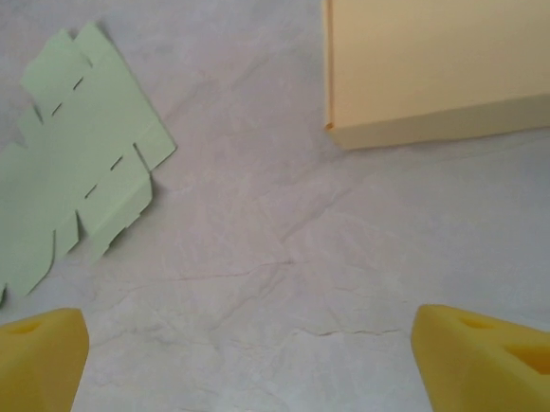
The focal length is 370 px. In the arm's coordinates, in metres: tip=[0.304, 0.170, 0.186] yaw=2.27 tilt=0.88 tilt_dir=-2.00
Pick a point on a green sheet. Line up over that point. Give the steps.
Green sheet: at (96, 136)
Spot straight below the gripper: (372, 313)
Gap right in the image: about -0.278 m
Gap up in the image: about 0.188 m
Image right, in the arm's axes = (cos(yaw), sin(yaw)) = (cos(2.27), sin(2.27)) = (-0.644, 0.765)
Image up, in the arm's axes = (-sin(yaw), cos(yaw)) = (-0.765, -0.644)
Move = gap right * image right + gap up * image up = -0.278 * (-0.644, 0.765) + 0.188 * (-0.765, -0.644) = (0.035, -0.334) m
Goal = tip + move = (0.304, 0.170) + (0.035, -0.334) = (0.339, -0.164) m
Length of the move = sqrt(0.035^2 + (-0.334)^2) = 0.336 m
Lined up before moving (within 0.02 m)? 0.336 >= 0.02, so no
